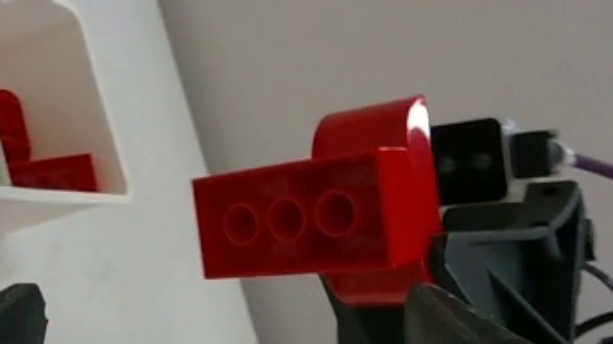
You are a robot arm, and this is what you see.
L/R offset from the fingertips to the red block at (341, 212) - Right by 27 millimetres.
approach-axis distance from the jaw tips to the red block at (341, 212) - 35 millimetres.
